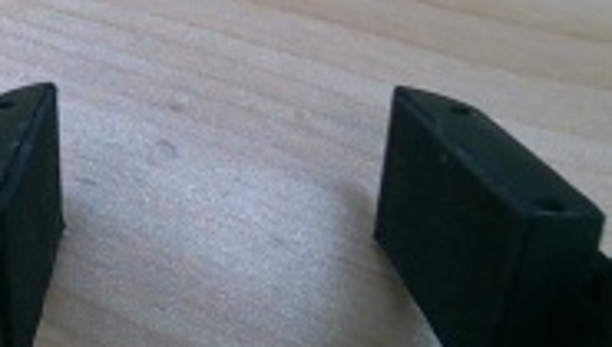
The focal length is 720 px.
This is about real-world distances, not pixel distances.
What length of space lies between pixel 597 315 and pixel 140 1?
90 mm

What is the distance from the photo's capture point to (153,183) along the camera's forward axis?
113 mm

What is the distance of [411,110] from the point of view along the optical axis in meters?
0.09

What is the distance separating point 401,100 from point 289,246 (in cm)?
3.1

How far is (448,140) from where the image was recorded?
0.08 m

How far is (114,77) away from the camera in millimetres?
120

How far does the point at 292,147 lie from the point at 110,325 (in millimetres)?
41

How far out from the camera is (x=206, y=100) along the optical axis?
0.397 ft

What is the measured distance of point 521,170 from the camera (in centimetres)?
7.9

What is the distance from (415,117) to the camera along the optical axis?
0.296ft

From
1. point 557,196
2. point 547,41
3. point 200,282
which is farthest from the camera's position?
point 547,41

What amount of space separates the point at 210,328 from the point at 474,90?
0.06 meters

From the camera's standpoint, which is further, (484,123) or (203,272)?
(203,272)

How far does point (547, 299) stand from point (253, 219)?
0.165 feet

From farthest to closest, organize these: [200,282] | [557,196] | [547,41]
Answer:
[547,41] > [200,282] > [557,196]

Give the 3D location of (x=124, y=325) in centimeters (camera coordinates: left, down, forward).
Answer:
(2.6, 2.2, 10.3)

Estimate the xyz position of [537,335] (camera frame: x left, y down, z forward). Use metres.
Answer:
(-0.021, 0.015, 0.076)

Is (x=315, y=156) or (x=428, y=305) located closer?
(x=428, y=305)

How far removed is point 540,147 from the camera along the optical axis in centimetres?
12.9

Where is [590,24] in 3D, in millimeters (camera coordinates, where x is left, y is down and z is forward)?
(-51, -28, 142)

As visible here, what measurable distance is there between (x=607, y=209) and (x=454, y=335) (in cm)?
5.5

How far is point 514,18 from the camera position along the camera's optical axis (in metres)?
0.14

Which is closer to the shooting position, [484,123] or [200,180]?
[484,123]
